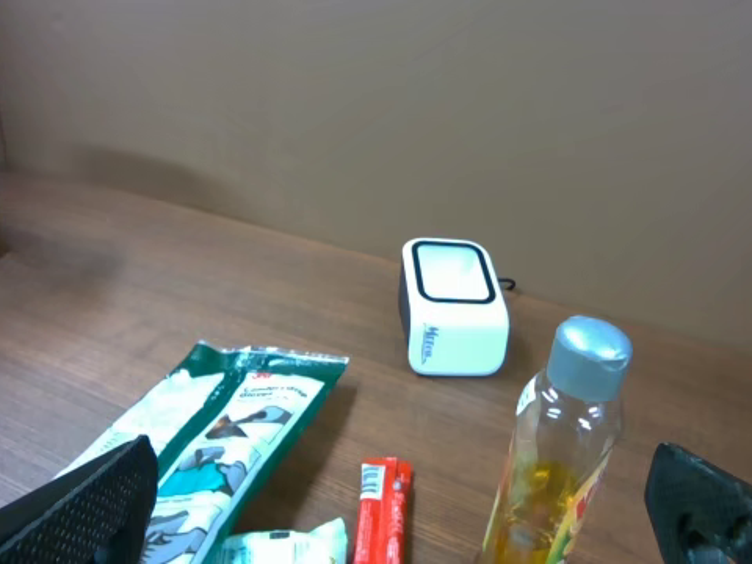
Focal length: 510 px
how much further forward from the gripper tips to the green packet at pixel (224,415)
(Unit: inches) Answer: About 7.9 inches.
How much further along its pointing direction must the tool tip go to reach the level of the bottle, in inches? Answer: About 3.7 inches.
Where do I need to move, side to side and up and down, to be pointing at the small barcode, in inches? Answer: Left: 0.8 inches, then down: 7.0 inches.
Is the bottle rightward of where the gripper currently is? Answer: Yes.
